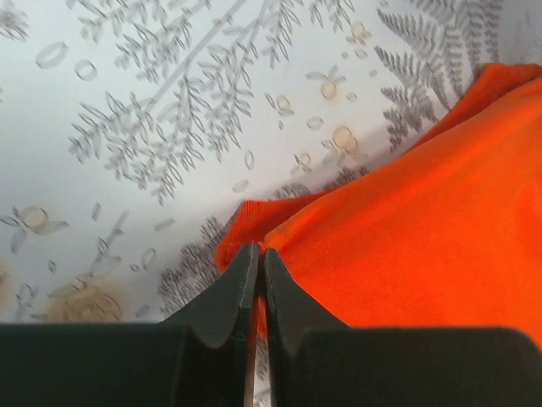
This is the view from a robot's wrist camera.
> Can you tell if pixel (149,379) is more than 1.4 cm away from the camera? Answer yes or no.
yes
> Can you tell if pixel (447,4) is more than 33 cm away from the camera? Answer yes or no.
no
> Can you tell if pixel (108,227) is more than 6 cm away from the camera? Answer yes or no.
yes
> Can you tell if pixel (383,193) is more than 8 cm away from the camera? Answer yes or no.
yes
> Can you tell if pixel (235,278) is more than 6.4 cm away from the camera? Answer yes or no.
yes
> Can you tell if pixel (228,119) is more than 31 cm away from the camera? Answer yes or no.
no
